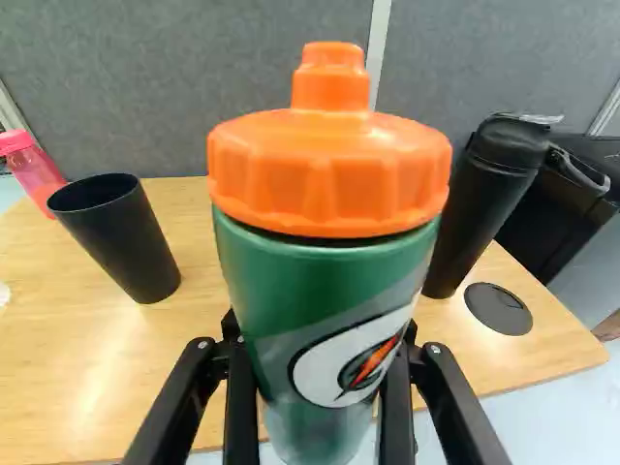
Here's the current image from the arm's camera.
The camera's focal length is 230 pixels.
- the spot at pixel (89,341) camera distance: 28.7 cm
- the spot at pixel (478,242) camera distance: 28.2 cm
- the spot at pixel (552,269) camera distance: 50.3 cm
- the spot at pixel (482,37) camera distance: 56.2 cm
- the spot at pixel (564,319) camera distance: 33.4 cm
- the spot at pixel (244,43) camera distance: 50.6 cm
